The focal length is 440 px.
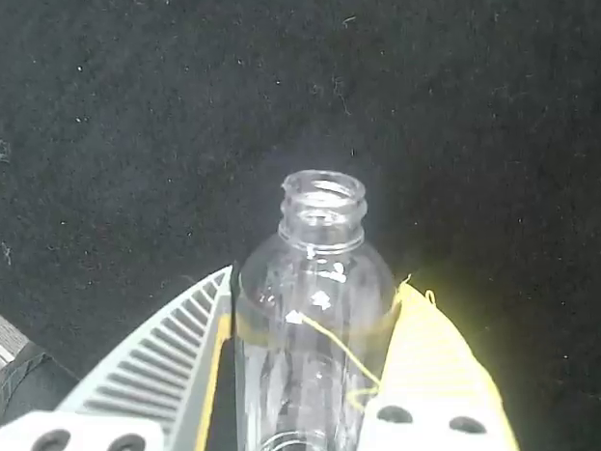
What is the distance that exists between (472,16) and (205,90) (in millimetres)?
115

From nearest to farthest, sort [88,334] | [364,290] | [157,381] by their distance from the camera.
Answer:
1. [157,381]
2. [364,290]
3. [88,334]

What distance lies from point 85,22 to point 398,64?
0.136 meters

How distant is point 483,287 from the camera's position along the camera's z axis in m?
0.209

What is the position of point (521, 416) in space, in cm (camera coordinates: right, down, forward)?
(11.1, 9.6, 22.6)

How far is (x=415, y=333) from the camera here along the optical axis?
0.349ft

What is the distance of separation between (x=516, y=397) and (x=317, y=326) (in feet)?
0.547

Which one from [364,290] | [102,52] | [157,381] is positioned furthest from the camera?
[102,52]

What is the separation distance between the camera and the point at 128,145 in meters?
0.199

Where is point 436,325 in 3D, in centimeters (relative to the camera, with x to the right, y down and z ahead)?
(3.3, 2.4, 10.8)

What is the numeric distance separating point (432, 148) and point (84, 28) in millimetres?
160

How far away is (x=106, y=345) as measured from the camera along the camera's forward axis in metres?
0.227

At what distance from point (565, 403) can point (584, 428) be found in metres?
0.019

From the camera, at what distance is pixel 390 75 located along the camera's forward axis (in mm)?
186

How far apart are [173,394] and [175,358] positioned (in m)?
0.010

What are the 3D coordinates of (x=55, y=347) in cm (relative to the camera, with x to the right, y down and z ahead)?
(-12.9, 6.4, 22.9)

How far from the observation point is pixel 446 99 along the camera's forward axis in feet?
0.615

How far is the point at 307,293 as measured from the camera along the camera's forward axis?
0.356ft

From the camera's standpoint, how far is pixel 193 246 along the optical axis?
0.210 m

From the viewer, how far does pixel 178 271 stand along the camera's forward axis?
0.702 ft

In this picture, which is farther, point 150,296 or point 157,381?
point 150,296

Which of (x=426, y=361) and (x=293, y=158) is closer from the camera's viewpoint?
(x=426, y=361)

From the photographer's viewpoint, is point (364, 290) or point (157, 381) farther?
point (364, 290)
